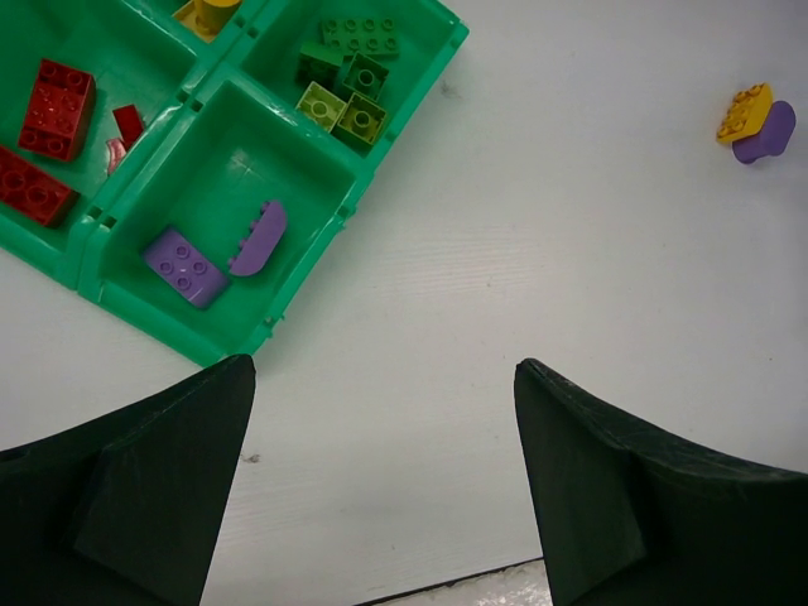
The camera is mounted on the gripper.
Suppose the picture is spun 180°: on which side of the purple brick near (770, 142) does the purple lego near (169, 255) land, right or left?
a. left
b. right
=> b.
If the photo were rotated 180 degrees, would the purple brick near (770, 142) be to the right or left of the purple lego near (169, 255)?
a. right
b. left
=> b.
